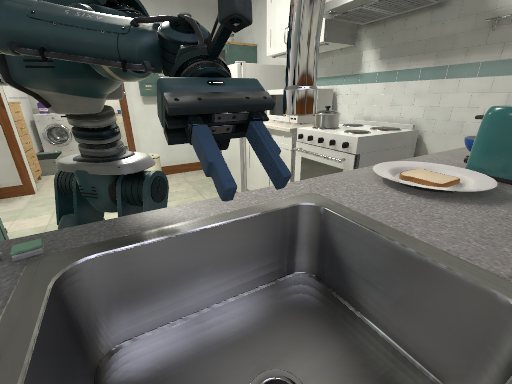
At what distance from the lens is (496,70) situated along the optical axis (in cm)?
129.0

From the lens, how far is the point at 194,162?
405.7 cm

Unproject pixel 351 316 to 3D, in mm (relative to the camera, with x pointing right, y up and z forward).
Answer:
(180, -235, 470)

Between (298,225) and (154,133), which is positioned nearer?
(298,225)

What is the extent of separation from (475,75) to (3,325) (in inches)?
78.38

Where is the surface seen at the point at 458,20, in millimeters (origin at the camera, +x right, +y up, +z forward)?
(1126, 953, 1386)

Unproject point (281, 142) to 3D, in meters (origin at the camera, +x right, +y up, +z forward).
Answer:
(0.214, 0.416, 2.095)

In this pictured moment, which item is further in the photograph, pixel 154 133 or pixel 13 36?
pixel 154 133

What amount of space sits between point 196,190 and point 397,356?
302.1cm

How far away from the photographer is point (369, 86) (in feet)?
6.312

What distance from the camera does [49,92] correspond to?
22.81 inches

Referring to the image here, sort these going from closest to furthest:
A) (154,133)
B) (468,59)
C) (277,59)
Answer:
1. (468,59)
2. (277,59)
3. (154,133)

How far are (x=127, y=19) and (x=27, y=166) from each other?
3.882 meters

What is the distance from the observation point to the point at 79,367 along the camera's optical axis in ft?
1.072

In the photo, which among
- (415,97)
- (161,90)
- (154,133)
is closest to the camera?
(161,90)

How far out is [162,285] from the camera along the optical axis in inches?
17.04

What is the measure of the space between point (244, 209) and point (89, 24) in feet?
1.179

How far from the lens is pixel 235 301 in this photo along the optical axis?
0.508 m

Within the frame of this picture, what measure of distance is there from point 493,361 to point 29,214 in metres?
3.521

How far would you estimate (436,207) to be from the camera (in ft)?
1.702

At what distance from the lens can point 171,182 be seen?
3550mm

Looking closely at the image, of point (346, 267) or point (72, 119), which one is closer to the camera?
point (346, 267)

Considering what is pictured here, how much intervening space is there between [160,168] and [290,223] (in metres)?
3.388
